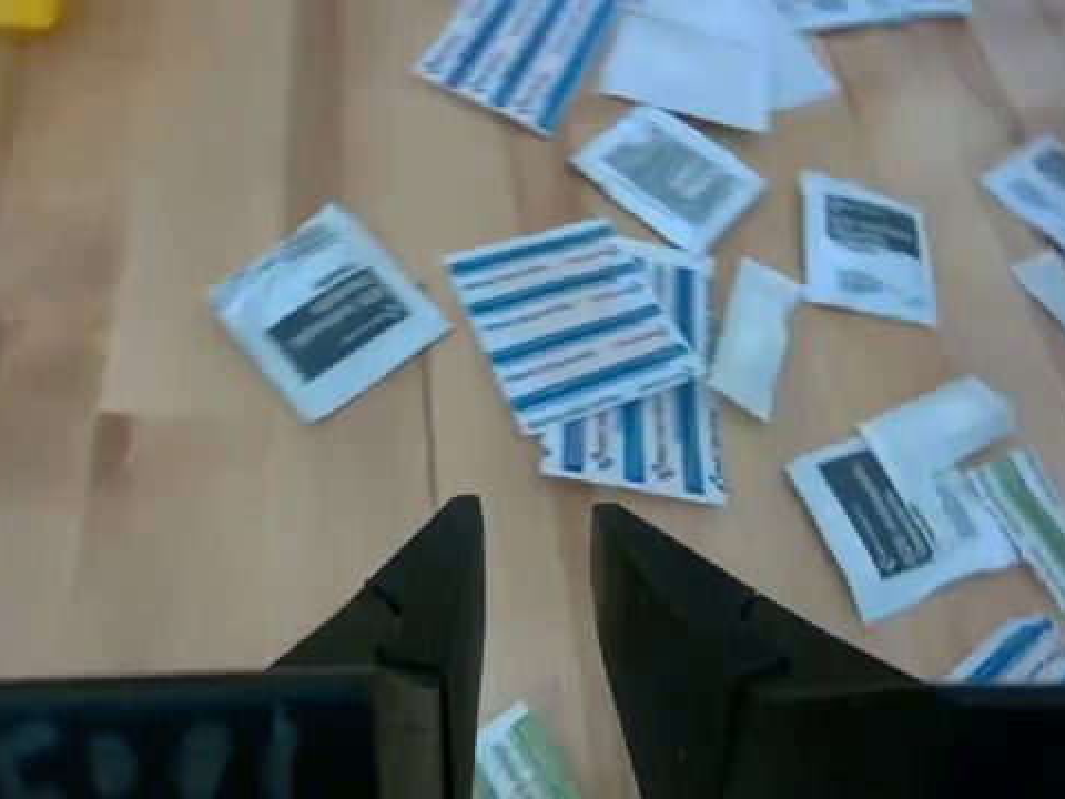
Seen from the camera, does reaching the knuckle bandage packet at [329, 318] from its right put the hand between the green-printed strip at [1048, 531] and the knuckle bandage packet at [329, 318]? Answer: yes
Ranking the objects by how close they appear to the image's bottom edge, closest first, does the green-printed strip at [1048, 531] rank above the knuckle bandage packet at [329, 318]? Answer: yes
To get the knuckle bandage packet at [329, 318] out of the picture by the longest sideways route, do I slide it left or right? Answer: right
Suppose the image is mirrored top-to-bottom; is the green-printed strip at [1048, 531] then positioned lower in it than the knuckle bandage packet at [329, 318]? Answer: no
